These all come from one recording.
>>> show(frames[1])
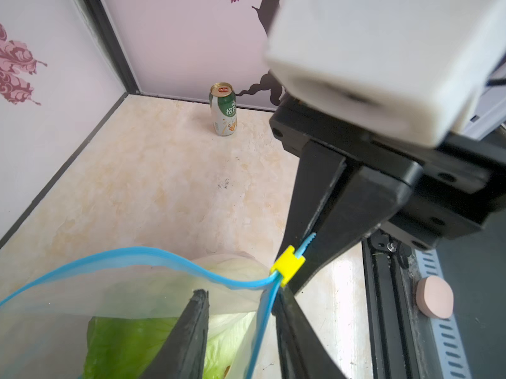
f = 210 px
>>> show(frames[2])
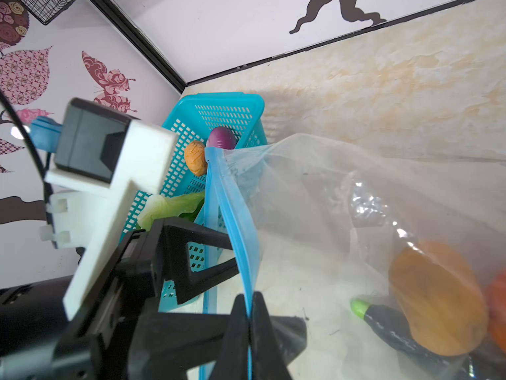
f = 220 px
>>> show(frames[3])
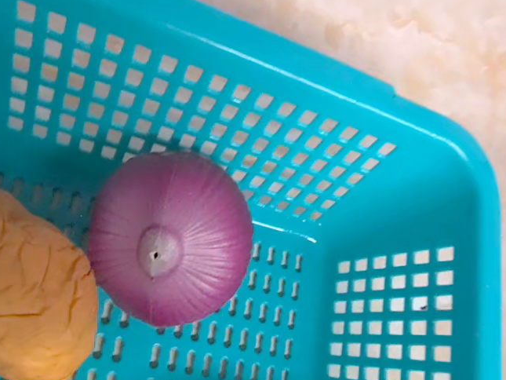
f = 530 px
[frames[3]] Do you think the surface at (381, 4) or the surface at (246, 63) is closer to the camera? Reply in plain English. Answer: Out of the surface at (381, 4) and the surface at (246, 63), closest to the camera is the surface at (246, 63).
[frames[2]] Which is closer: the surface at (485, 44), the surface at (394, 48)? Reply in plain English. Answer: Weighing the surface at (485, 44) against the surface at (394, 48) for camera distance, the nearer is the surface at (485, 44).
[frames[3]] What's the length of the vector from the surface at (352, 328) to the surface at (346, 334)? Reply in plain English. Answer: A string stretched from the surface at (352, 328) to the surface at (346, 334) would measure 0.005 m.
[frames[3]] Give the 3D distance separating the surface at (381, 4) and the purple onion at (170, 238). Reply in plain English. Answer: The Euclidean distance from the surface at (381, 4) to the purple onion at (170, 238) measures 0.258 m.
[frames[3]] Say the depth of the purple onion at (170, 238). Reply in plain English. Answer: The range from the camera to the purple onion at (170, 238) is 0.218 m.
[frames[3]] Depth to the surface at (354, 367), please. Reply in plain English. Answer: Seen from the camera, the surface at (354, 367) lies at a depth of 0.269 m.
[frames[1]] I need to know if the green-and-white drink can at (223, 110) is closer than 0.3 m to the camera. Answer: no
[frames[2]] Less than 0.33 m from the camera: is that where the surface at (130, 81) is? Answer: no
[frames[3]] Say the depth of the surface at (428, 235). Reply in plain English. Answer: The camera sees the surface at (428, 235) at a depth of 0.252 m.
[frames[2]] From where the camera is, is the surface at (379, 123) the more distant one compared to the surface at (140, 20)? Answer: no
